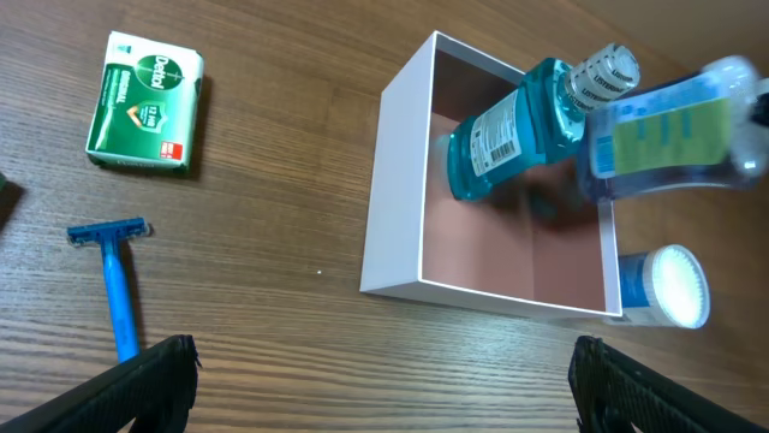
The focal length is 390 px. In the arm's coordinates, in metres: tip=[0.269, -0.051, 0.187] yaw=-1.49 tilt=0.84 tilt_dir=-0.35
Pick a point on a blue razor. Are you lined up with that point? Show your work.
Blue razor: at (105, 233)
Spot straight below the gripper: (258, 339)
Gap right in the picture: about -0.098 m
Gap up in the picture: about 0.061 m
Picture right, in the arm's axes = (cos(yaw), sin(yaw)) = (cos(-1.49), sin(-1.49)) = (0.081, -0.997)
Picture up, in the arm's axes = (-sin(yaw), cos(yaw)) = (0.997, 0.081)
Move = gap right * picture right + gap up * picture up = -0.098 * (0.081, -0.997) + 0.061 * (0.997, 0.081) = (0.053, 0.103) m
New position = tip + move = (0.269, -0.051) + (0.053, 0.103) = (0.322, 0.052) m
Distance to move = sqrt(0.053^2 + 0.103^2) = 0.116 m
Lined up (within 0.02 m)? 0.116 >= 0.02, so no
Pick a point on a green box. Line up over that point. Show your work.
Green box: at (142, 125)
Spot straight below the gripper: (258, 339)
Gap right in the picture: about -0.089 m
Gap up in the picture: about 0.130 m
Picture right, in the arm's axes = (cos(yaw), sin(yaw)) = (cos(-1.49), sin(-1.49)) = (0.081, -0.997)
Picture up, in the arm's axes = (-sin(yaw), cos(yaw)) = (0.997, 0.081)
Move = gap right * picture right + gap up * picture up = -0.089 * (0.081, -0.997) + 0.130 * (0.997, 0.081) = (0.122, 0.099) m
New position = tip + move = (0.269, -0.051) + (0.122, 0.099) = (0.391, 0.048) m
Distance to move = sqrt(0.122^2 + 0.099^2) = 0.157 m
Lined up before moving (within 0.02 m)? 0.157 >= 0.02, so no
